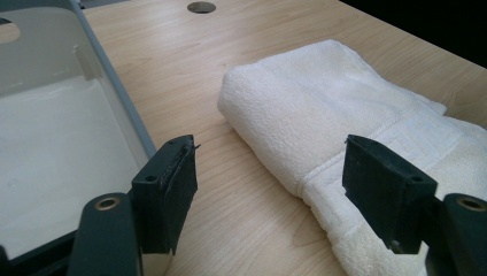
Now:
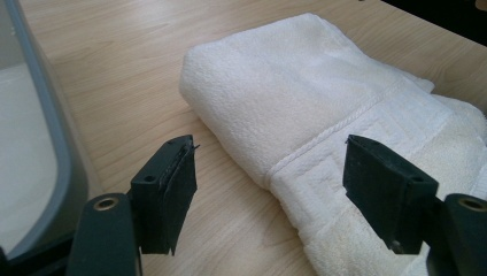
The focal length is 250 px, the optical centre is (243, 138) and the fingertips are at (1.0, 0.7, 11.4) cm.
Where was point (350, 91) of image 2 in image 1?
[372, 111]
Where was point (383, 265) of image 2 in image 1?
[404, 262]
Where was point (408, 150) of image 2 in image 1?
[423, 165]
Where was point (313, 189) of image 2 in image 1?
[341, 196]
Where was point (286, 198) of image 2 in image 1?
[318, 202]
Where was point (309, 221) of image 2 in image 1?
[338, 223]
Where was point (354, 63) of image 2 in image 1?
[373, 86]
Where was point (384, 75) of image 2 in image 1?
[400, 97]
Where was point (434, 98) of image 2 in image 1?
[446, 120]
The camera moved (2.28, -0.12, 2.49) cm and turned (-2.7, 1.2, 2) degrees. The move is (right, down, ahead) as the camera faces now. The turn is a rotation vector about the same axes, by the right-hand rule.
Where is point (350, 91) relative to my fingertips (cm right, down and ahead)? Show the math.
In image 1: (372, 111)
Lens distortion: small
Corrected for the turn = (372, 111) rotated by (2.7, -1.2, -2) degrees = (365, 95)
Parallax in x = 365 − 350 = 15 px
Pixels from centre = 365 − 243 = 122 px
Depth = (focal length × move right − pixels from centre × move ahead) / parallax = (250 × 2.28 − 122 × 2.49) / 15 = (570 − 303.78) / 15 = 266.22 / 15 = 17.7 cm
Right of the camera = (x − centre x) × depth / focal length = (350 − 243) × 17.7 / 250 = 7.6 cm
Down from the camera = (y − centre y) × depth / focal length = (91 − 138) × 17.7 / 250 = -3.3 cm
From the fingertips = (right, down, depth) − fingertips = (7.6, -3.3, 17.7) − (1.0, 0.7, 11.4) = (6.6, -4.0, 6.3) cm
Between the fingers? no
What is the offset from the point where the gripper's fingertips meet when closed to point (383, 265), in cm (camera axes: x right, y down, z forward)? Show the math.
In image 1: (404, 262)
Lens distortion: small
Corrected for the turn = (404, 262) rotated by (2.7, -1.2, -2) degrees = (397, 241)
Parallax in y = 241 − 265 = -24 px
Pixels from centre = 241 − 138 = 103 px
Depth = (focal length × move down − pixels from centre × move ahead) / parallax = (250 × (-0.12) − 103 × 2.49) / (-24) = (-30 − 256.47) / (-24) = -286.47 / (-24) = 11.9 cm
Right of the camera = (x − centre x) × depth / focal length = (383 − 243) × 11.9 / 250 = 6.7 cm
Down from the camera = (y − centre y) × depth / focal length = (265 − 138) × 11.9 / 250 = 6.0 cm
From the fingertips = (right, down, depth) − fingertips = (6.7, 6.0, 11.9) − (1.0, 0.7, 11.4) = (5.7, 5.3, 0.5) cm
Between the fingers? no
